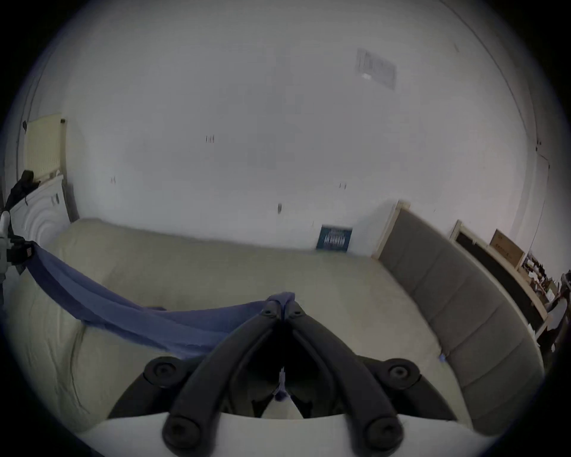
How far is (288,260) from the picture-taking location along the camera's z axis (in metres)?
0.718

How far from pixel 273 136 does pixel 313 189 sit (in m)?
0.290

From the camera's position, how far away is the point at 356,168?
697mm

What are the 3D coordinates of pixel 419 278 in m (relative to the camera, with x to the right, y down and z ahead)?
(0.535, 0.199, 0.520)

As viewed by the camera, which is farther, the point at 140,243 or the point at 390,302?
the point at 140,243

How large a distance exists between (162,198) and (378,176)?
106.0 cm

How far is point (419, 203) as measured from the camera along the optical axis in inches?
31.51

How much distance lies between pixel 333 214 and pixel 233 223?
18.87 inches

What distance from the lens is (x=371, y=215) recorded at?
0.814 meters

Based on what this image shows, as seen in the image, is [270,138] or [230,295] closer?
[230,295]

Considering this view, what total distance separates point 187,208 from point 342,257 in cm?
78.6

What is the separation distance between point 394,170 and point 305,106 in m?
0.530

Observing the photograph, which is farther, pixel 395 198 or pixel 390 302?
pixel 395 198

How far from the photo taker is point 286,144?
0.635 meters

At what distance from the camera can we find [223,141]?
602 mm

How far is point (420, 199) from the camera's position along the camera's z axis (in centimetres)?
79.0

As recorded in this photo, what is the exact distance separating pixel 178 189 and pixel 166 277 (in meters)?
0.406

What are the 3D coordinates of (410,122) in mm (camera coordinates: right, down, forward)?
(628, -535, 586)

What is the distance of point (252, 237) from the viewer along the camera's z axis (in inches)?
31.86

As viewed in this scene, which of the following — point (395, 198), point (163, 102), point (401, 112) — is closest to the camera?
point (163, 102)

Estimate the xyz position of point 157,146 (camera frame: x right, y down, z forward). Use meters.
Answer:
(-0.581, -0.372, 0.563)

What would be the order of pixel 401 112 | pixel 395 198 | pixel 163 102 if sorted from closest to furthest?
1. pixel 163 102
2. pixel 401 112
3. pixel 395 198

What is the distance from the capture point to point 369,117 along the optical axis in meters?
0.587
